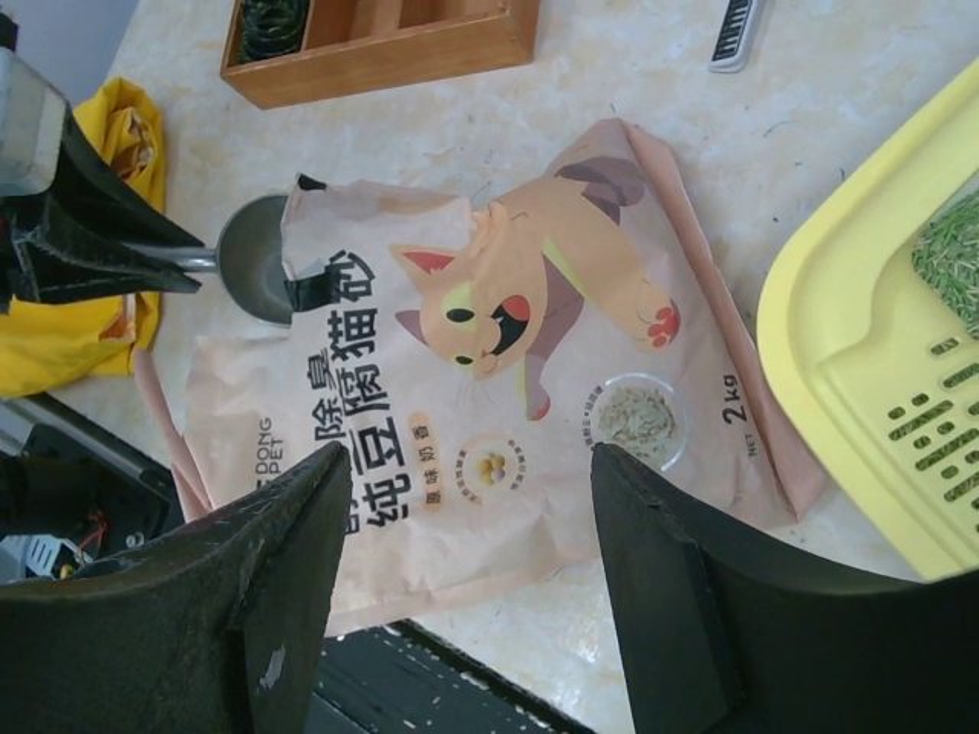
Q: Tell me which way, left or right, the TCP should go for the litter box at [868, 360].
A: right
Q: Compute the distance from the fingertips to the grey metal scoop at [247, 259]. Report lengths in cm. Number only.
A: 26.2
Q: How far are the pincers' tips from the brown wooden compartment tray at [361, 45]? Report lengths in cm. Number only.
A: 39.4
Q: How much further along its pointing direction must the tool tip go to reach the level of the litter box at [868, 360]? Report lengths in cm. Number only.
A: 6.8
